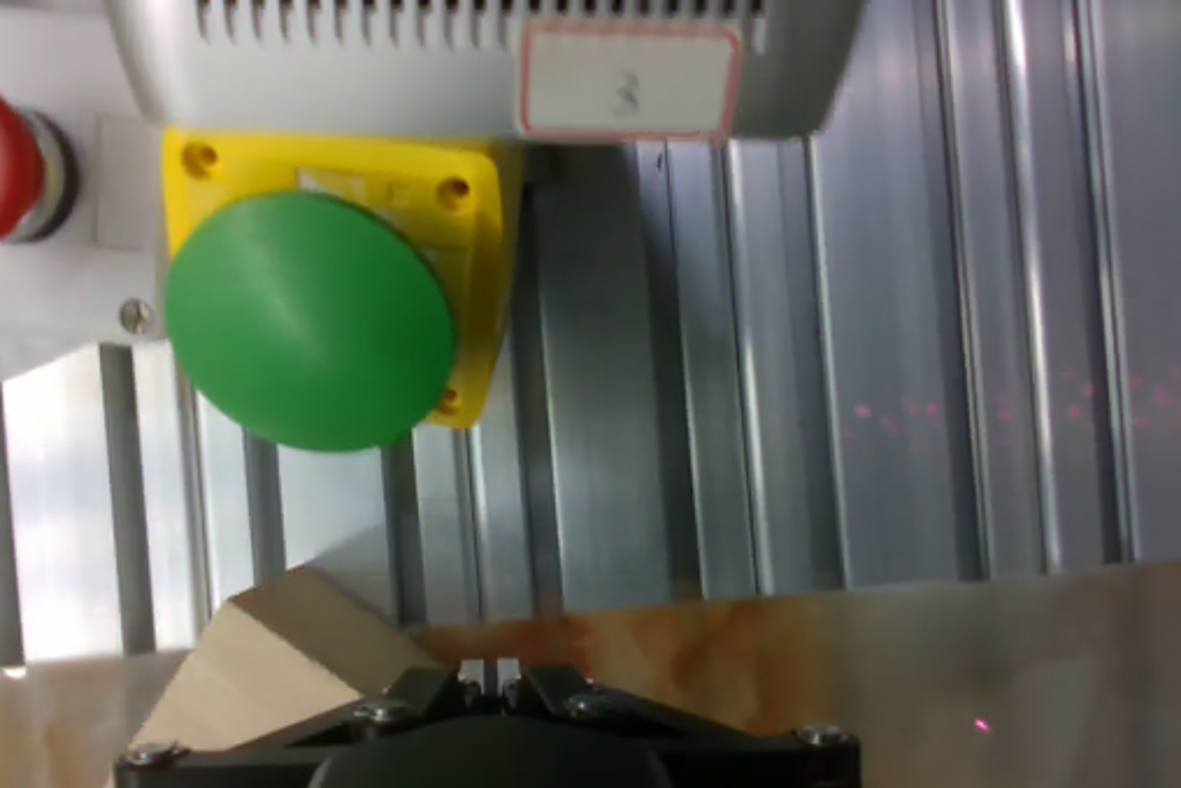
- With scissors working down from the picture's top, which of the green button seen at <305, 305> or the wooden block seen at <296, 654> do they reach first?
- the green button
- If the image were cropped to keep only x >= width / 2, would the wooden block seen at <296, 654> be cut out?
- yes
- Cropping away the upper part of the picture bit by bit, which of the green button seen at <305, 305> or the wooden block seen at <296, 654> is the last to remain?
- the wooden block
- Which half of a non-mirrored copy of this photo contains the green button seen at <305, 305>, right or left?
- left
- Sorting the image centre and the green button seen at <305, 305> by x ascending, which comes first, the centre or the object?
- the object
